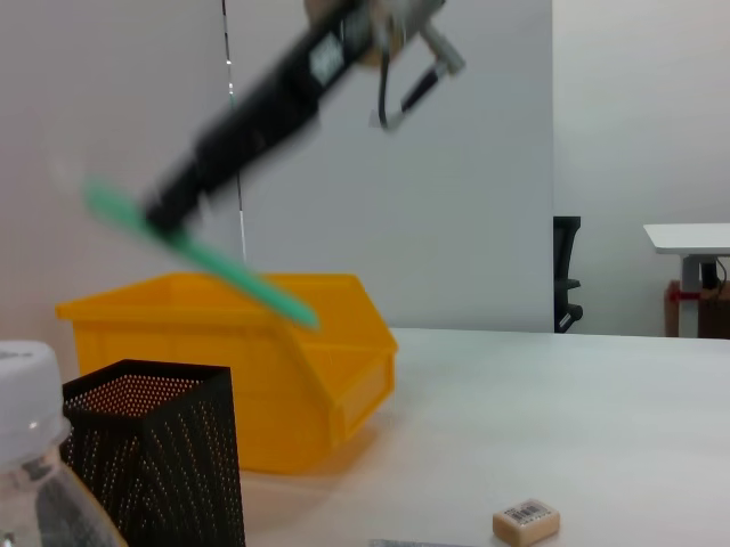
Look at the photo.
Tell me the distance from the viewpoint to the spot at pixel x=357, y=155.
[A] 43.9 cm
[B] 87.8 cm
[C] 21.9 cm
B
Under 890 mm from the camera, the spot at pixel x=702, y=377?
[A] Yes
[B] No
A
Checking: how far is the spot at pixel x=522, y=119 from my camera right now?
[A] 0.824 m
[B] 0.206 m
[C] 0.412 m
A
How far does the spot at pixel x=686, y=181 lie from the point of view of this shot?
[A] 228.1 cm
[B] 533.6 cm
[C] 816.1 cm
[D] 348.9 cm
A
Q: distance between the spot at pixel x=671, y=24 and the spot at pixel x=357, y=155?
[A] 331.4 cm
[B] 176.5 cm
B
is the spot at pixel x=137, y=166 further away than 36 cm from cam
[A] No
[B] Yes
B
